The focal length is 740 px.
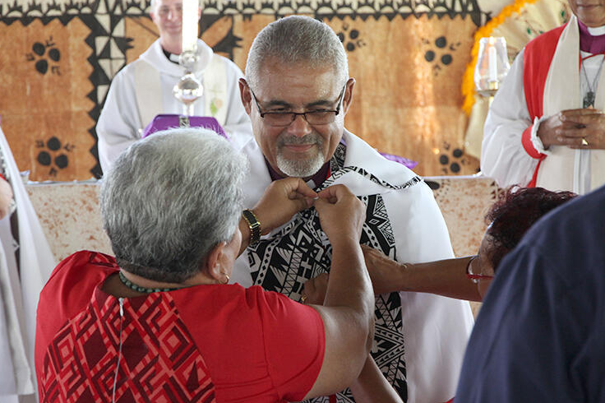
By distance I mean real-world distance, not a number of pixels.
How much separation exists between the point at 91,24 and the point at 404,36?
10.1ft

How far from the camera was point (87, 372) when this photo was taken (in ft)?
5.01

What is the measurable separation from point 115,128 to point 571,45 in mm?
3062

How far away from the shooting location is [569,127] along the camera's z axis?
3.39 meters

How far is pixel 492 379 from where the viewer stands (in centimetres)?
81

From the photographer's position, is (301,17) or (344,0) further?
(344,0)

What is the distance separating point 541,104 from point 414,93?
366 cm

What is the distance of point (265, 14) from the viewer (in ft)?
24.0

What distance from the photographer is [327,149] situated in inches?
82.9

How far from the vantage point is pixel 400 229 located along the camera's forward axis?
213 centimetres

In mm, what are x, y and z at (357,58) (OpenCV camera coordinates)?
(542, -1414, 7373)

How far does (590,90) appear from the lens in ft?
12.0

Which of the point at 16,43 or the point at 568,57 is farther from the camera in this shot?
the point at 16,43

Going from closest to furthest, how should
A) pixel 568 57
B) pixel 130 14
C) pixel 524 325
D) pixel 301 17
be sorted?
pixel 524 325
pixel 301 17
pixel 568 57
pixel 130 14

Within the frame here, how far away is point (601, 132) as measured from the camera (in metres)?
3.35

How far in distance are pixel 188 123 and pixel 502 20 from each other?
4.57 m

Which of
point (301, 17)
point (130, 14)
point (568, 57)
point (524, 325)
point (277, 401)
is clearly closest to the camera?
point (524, 325)

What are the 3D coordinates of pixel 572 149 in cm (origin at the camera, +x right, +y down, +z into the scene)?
(131, -25, 359)

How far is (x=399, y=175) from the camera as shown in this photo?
7.22 ft

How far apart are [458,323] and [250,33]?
563 centimetres

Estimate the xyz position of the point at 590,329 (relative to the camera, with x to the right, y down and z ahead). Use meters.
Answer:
(0.29, 0.13, 0.75)

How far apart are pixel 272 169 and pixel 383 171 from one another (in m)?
0.34

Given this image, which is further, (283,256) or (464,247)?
(464,247)
